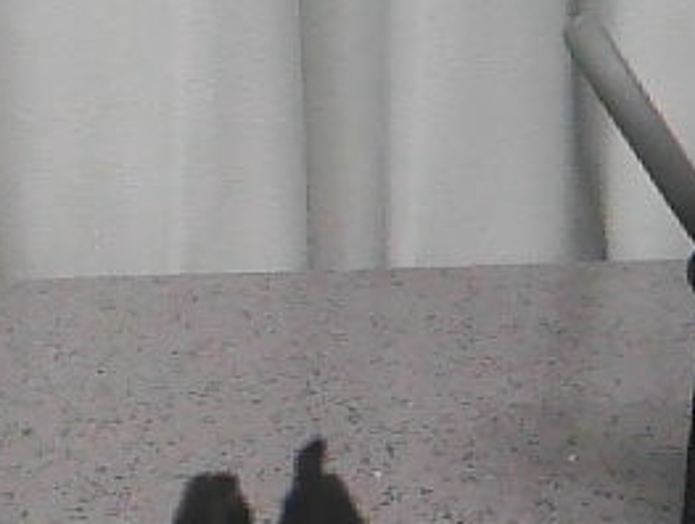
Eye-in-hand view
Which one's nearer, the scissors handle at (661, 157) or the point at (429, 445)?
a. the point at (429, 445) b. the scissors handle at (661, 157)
b. the scissors handle at (661, 157)

